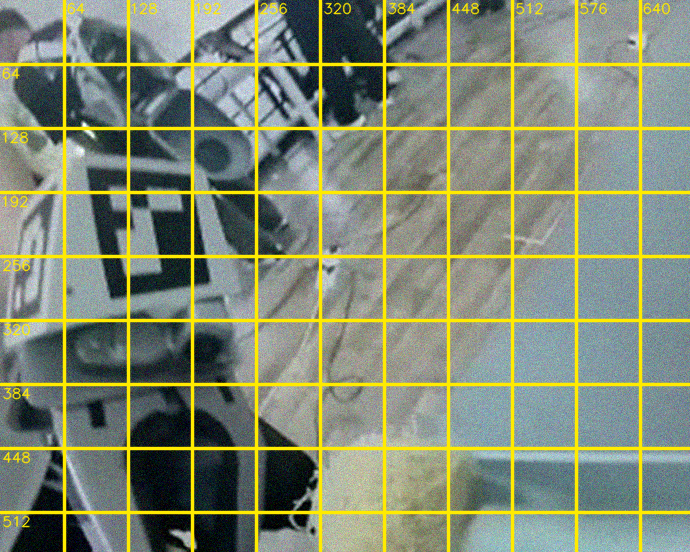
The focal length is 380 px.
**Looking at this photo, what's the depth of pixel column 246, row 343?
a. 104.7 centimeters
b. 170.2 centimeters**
b

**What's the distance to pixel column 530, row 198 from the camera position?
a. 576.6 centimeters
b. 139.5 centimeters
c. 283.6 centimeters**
b

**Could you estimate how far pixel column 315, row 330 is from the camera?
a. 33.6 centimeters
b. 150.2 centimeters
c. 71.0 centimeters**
b

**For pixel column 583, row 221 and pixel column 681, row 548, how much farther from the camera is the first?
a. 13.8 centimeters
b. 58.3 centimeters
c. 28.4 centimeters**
a

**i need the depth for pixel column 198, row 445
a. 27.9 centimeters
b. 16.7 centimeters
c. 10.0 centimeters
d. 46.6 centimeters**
b

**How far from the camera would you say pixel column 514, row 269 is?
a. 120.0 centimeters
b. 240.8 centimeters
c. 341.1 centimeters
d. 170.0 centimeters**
a

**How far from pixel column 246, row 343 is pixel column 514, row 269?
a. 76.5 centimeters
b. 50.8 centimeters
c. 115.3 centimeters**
c

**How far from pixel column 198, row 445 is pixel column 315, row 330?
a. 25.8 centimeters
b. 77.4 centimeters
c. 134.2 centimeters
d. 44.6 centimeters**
c

